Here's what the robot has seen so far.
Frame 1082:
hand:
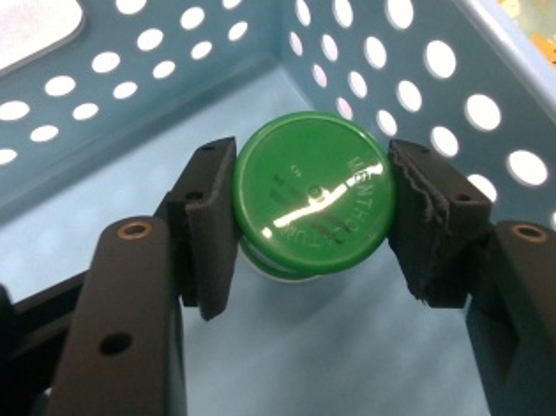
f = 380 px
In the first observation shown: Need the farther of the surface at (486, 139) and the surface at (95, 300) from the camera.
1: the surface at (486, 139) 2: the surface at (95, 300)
1
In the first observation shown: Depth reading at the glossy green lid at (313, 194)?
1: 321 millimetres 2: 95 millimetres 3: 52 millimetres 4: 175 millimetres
2
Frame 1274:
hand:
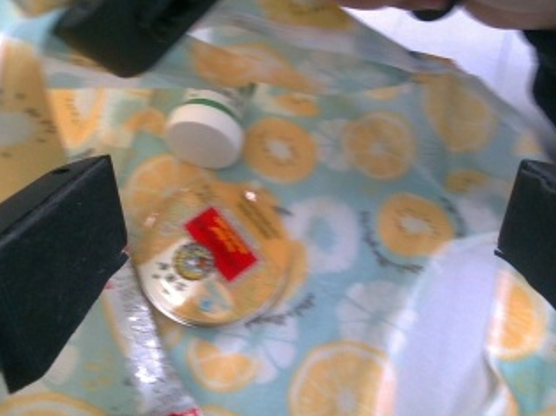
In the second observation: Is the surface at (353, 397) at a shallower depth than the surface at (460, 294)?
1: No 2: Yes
2
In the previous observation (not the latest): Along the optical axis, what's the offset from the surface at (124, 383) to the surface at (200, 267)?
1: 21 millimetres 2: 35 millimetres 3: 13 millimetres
2
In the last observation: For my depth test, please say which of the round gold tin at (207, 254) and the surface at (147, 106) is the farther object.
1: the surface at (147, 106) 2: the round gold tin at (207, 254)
1
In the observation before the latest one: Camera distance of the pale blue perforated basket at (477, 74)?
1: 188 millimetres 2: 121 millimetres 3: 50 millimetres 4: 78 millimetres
4
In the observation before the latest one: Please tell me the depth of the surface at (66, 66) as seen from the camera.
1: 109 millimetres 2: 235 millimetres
1
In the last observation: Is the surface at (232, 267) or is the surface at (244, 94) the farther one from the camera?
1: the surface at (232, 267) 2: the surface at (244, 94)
2
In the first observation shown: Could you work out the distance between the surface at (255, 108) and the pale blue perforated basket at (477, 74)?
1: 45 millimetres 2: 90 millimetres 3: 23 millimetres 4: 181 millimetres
2
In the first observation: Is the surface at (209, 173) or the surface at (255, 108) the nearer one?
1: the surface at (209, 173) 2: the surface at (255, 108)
1
